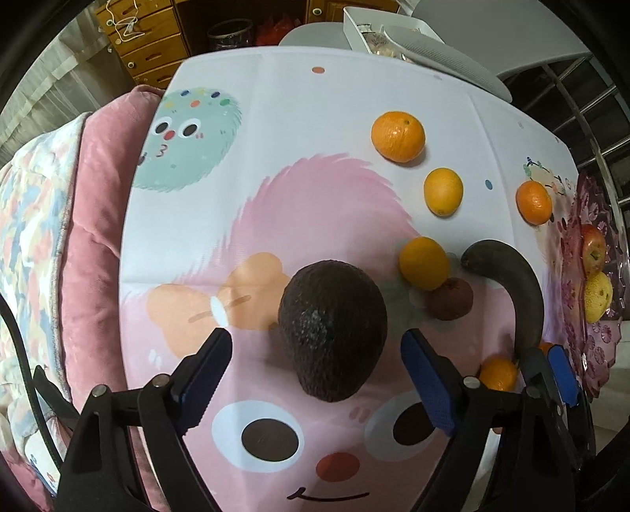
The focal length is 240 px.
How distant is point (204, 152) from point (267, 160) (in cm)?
5.4

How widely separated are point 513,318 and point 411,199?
149 millimetres

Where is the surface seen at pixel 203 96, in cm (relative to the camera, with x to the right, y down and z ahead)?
(-10.3, -16.1, 16.8)

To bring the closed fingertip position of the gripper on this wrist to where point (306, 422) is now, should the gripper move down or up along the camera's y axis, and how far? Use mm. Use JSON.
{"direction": "down", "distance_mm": 73}

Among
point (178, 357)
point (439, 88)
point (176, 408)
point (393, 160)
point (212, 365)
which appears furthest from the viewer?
point (439, 88)

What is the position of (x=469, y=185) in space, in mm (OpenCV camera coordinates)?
(140, -73, 176)

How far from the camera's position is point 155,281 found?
148 mm

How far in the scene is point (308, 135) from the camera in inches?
6.64

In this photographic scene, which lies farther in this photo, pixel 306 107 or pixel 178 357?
pixel 306 107

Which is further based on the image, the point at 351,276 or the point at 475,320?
the point at 475,320

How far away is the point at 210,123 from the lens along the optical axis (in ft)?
0.54

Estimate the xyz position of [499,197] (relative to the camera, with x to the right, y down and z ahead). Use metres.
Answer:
(0.181, -0.068, 0.178)

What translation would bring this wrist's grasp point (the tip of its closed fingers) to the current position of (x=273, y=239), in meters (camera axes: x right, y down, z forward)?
(-0.026, -0.053, 0.027)

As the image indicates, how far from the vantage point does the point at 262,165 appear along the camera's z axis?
0.534 ft

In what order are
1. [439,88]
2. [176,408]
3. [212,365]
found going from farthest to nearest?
1. [439,88]
2. [212,365]
3. [176,408]

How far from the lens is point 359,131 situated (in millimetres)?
172

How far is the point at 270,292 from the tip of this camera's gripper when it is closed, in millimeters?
40

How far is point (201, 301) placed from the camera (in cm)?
14.9

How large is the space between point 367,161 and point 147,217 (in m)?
0.17

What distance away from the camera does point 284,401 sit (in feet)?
0.48

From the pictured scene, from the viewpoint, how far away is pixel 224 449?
0.447 ft

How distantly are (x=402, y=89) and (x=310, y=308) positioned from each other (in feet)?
0.76

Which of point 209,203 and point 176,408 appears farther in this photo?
point 209,203

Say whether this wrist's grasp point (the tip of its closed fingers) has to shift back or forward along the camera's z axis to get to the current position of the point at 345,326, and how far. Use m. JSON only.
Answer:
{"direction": "back", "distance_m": 0.031}

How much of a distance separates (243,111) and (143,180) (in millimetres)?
102

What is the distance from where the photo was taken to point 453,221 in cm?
16.9

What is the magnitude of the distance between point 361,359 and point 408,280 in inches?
2.72
